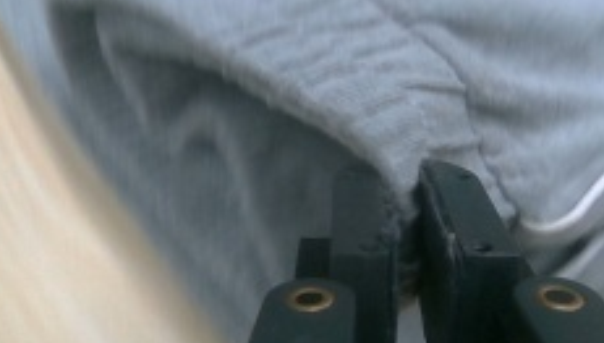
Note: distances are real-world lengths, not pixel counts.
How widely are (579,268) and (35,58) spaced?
7.31 inches

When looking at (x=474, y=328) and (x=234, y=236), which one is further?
(x=234, y=236)

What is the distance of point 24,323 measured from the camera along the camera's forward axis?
158 mm

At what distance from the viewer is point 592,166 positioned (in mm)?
161

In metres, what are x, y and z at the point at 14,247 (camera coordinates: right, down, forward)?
(-0.082, 0.022, 0.169)

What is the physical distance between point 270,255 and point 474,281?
0.315ft

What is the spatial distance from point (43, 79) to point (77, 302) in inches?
3.14

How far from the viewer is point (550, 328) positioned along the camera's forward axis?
62 millimetres

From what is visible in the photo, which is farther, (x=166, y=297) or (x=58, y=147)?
(x=58, y=147)

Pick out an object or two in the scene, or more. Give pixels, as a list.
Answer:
- grey garment (422, 24)

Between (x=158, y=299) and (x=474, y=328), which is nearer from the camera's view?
(x=474, y=328)

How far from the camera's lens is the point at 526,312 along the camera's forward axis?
6.5 centimetres

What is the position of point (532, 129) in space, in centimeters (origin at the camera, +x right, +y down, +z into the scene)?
(7.2, -1.3, 17.1)

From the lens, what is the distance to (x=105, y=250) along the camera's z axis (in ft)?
0.559

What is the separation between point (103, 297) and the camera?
0.163 meters

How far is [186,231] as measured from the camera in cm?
17.0

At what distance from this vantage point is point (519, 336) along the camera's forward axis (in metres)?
0.065
